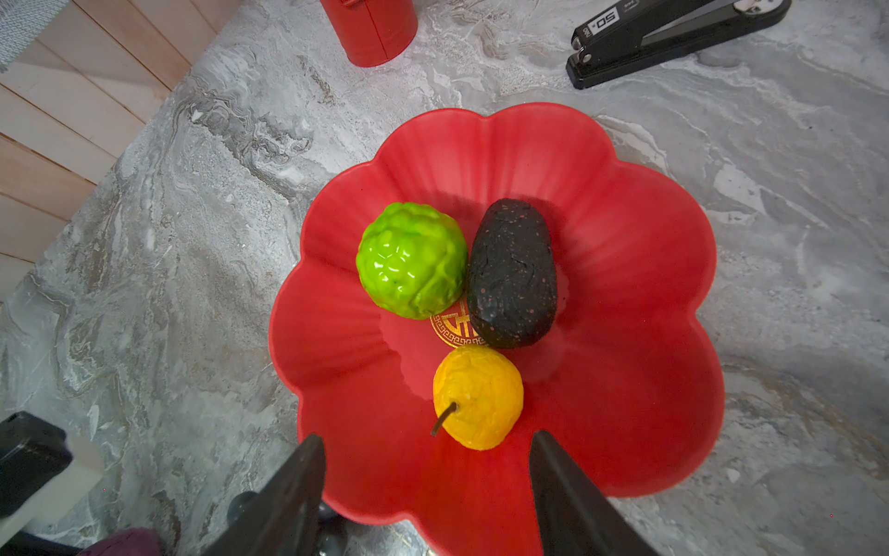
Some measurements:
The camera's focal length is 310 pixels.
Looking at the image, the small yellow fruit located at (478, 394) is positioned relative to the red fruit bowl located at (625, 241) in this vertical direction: down.
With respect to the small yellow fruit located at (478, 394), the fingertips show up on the left side of the frame.
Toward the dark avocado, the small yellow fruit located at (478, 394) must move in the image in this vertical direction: up.
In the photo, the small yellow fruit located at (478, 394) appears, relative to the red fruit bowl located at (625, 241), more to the left.
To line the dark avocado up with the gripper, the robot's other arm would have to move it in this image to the left.
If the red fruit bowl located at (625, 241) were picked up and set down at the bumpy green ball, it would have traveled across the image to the left.
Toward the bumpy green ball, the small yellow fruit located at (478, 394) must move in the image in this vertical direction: up.
